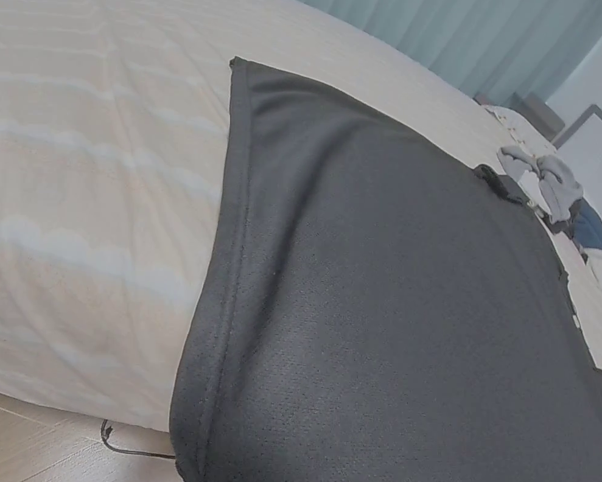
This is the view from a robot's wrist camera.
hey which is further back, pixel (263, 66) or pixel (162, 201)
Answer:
Pixel (263, 66)
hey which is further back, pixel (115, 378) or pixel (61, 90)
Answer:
Pixel (61, 90)
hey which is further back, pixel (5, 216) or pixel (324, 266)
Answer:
Pixel (324, 266)
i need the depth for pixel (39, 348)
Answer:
5.7 in
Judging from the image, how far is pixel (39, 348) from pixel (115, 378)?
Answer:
2.2 in
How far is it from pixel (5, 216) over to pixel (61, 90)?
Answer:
5.6 in
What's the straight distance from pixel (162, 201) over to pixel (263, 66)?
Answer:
10.6 in
